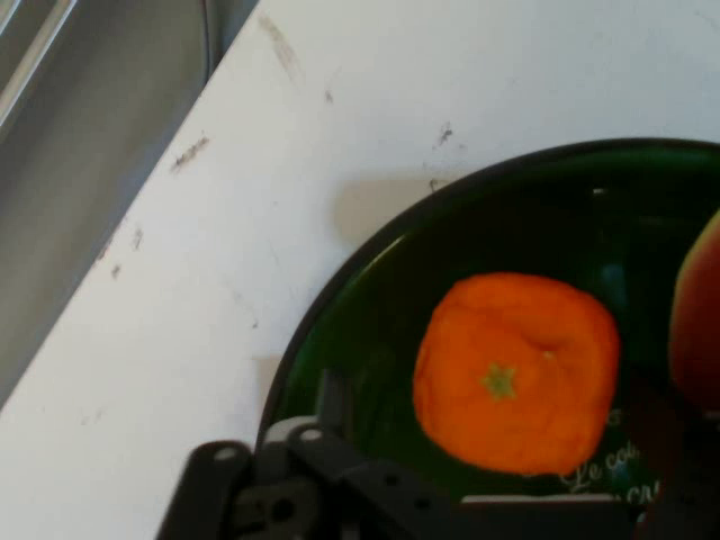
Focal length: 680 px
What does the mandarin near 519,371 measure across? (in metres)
roughly 0.053 metres
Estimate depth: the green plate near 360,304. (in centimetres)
roughly 20.2 centimetres
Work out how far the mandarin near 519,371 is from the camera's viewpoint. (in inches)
roughly 7.3 inches
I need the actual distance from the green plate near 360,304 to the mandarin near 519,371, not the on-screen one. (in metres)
roughly 0.049 metres
